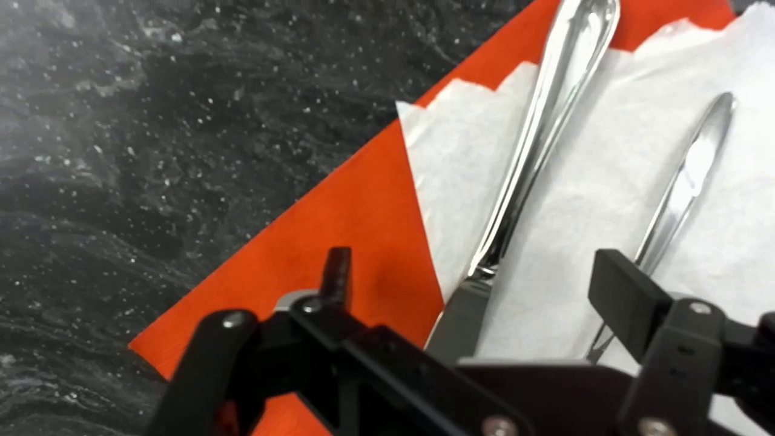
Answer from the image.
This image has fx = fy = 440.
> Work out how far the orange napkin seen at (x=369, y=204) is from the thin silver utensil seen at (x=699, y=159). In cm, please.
12
